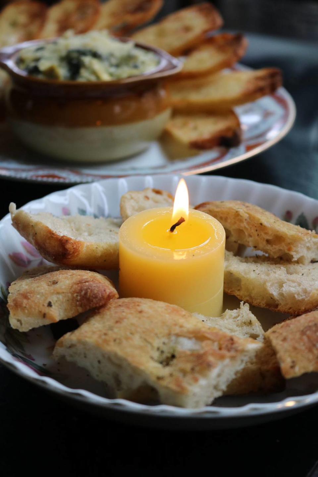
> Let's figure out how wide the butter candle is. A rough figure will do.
around 0.05 metres
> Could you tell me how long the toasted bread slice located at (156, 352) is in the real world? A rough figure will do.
around 0.08 metres
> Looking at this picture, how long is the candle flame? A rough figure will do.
around 0.02 metres
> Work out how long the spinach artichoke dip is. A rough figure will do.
around 0.10 metres
